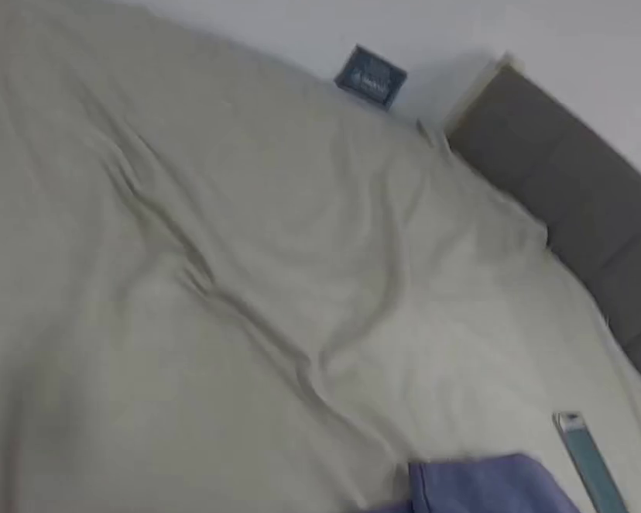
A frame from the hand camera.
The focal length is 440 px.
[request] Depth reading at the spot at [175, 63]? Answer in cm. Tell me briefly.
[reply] 63.5 centimeters or so.
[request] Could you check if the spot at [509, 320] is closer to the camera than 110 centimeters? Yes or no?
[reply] yes
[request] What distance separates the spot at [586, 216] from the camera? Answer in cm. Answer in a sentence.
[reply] It's about 82.2 centimeters away.
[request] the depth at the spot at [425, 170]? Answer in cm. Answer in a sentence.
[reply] It's roughly 85.0 centimeters from the lens.
